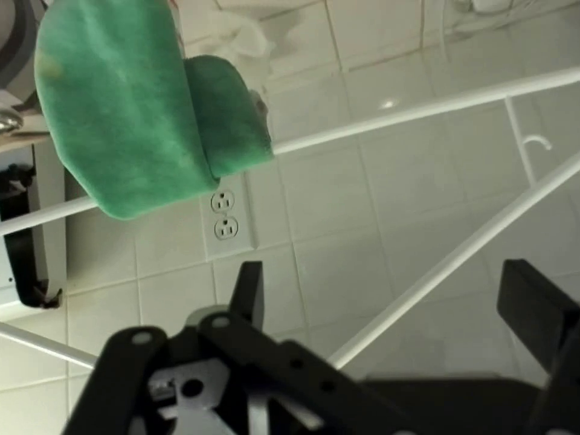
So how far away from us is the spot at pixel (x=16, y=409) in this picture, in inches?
23.3

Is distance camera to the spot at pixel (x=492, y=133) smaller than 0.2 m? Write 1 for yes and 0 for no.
0

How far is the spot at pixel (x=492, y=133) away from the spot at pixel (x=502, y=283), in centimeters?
44.1

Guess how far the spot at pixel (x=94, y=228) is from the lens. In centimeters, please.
63.9

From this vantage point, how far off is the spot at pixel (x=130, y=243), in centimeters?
61.7

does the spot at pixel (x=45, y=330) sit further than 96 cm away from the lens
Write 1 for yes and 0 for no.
0

